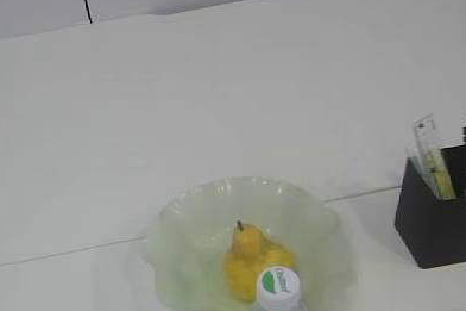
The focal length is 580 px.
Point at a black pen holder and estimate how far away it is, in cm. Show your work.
Position in the image: (451, 204)
Edge pixels: (441, 265), (465, 146)
Apparent span = √((465 − 441)² + (265 − 146)²) = 121 px
True span ≈ 12.7 cm
Depth = focal length × true span ÷ apparent span = 580 × 12.7 ÷ 121 = 60.9 cm
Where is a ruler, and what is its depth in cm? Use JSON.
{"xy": [432, 156], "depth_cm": 61.1}
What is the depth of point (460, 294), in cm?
60.3
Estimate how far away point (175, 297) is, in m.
0.60
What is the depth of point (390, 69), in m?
0.91
